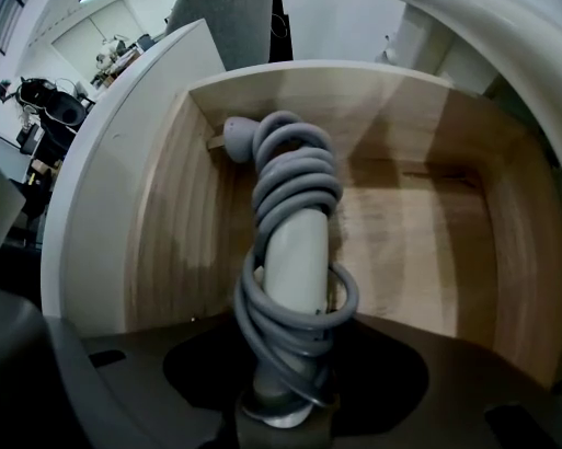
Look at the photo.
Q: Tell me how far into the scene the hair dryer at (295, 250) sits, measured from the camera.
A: 7.8 cm.
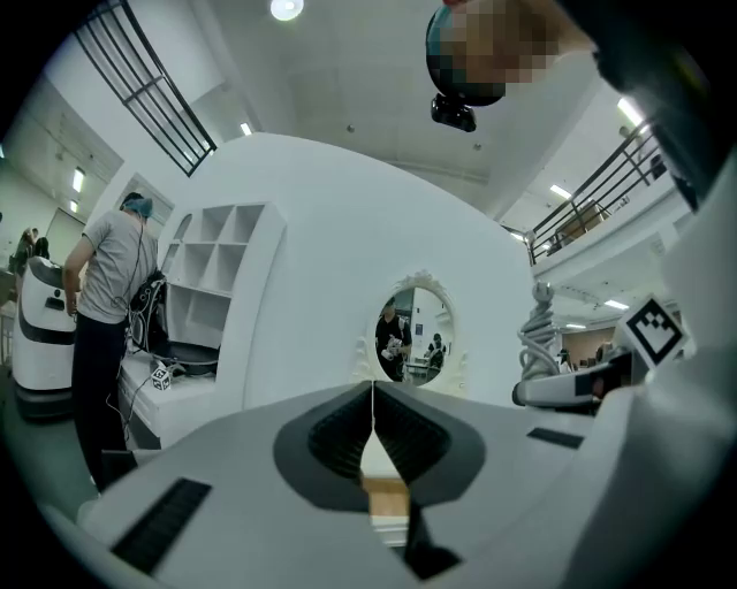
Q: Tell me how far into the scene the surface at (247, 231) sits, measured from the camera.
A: 109.1 cm.
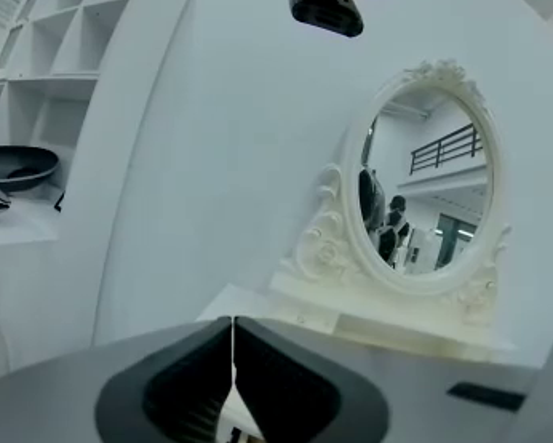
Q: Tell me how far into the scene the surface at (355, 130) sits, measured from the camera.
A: 65.0 cm.
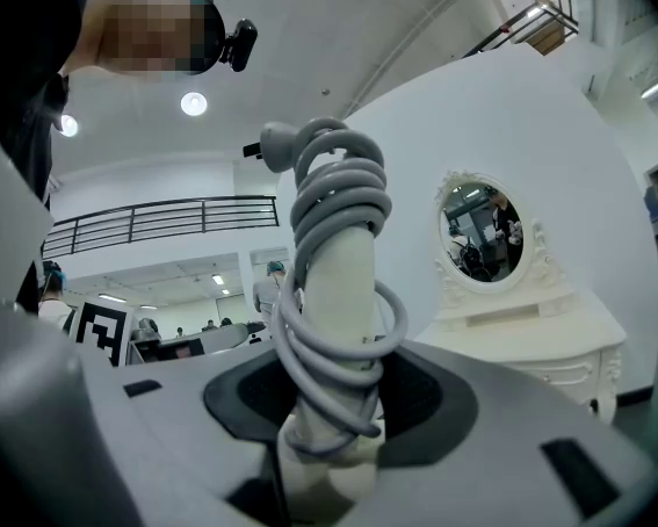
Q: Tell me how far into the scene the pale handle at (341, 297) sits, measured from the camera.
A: 8.4 cm.
